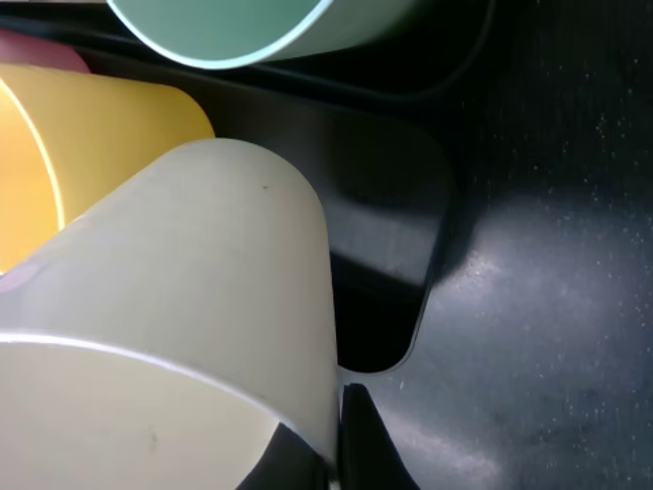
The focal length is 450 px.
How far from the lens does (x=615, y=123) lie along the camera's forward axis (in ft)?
0.453

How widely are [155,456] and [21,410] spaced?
3.1 cm

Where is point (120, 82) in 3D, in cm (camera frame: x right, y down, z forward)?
(-8.2, -6.5, 17.8)

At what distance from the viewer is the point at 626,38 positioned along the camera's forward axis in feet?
0.426

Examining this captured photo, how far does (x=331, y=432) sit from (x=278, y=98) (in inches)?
5.92

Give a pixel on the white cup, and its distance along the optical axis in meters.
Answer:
(157, 355), 0.061 meters

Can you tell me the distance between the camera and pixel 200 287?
2.89 inches

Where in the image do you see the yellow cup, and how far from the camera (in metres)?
(46, 150), 0.134 metres

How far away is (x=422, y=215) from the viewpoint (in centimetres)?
17.8

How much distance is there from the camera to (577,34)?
13.5 centimetres

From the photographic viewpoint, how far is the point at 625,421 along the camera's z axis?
0.166 meters

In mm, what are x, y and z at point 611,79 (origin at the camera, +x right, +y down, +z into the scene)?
(88, -51, 134)

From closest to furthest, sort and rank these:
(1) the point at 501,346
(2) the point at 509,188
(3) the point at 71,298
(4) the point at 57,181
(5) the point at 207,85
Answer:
1. (3) the point at 71,298
2. (4) the point at 57,181
3. (2) the point at 509,188
4. (1) the point at 501,346
5. (5) the point at 207,85

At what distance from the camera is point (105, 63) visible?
0.230m

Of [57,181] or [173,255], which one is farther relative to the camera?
[57,181]

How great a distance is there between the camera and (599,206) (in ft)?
0.484

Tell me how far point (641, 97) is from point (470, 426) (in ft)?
0.489

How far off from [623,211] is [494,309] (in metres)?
0.058

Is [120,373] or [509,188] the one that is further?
[509,188]
